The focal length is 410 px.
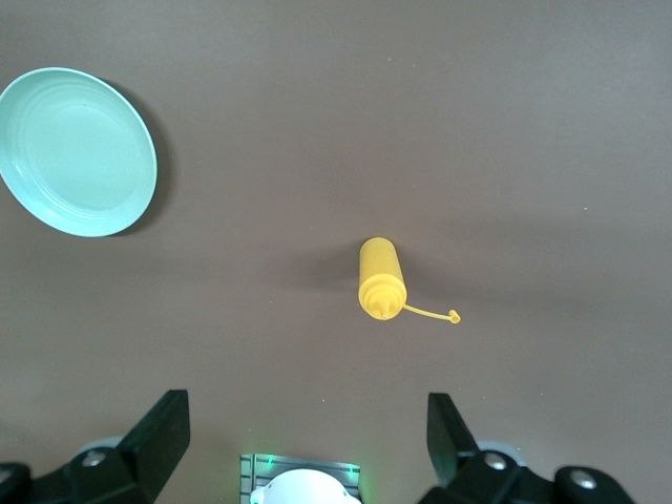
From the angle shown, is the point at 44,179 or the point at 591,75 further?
the point at 44,179

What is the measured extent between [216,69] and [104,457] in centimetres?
45.9

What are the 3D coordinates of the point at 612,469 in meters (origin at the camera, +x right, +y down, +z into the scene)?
(0.437, 0.345, 0.643)

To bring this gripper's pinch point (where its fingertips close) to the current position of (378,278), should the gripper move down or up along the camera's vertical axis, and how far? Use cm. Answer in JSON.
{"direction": "up", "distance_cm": 3.5}

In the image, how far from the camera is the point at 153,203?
52.8cm

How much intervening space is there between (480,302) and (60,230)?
0.562 metres

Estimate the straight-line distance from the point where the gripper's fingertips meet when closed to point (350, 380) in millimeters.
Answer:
462

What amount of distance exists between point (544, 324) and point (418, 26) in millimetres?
418

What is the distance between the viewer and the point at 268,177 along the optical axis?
0.510 meters

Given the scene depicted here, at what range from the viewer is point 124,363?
2.011 ft

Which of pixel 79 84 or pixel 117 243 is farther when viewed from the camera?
pixel 117 243

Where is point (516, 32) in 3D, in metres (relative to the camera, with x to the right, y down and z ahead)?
(0.196, -0.245, 0.445)

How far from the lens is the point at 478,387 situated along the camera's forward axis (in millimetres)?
600

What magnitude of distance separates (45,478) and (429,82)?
47.7cm

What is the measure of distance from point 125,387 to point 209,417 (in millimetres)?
137

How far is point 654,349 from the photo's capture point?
568mm

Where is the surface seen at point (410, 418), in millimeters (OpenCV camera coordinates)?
(110, 254, 624)

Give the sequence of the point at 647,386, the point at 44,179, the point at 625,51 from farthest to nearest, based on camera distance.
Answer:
the point at 647,386 > the point at 44,179 > the point at 625,51

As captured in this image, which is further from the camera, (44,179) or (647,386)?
(647,386)

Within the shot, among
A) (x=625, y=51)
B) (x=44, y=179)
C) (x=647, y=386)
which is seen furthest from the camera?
(x=647, y=386)

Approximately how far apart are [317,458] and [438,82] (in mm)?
584

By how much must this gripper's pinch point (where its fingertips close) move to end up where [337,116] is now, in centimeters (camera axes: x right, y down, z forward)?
(1.0, -22.3, 31.8)

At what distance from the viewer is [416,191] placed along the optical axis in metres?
0.508

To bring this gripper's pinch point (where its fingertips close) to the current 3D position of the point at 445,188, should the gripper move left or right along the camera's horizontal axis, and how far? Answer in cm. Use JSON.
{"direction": "right", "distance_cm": 14.4}

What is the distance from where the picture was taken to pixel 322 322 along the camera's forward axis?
575 mm

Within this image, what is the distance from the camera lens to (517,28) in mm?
444

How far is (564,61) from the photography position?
0.453m
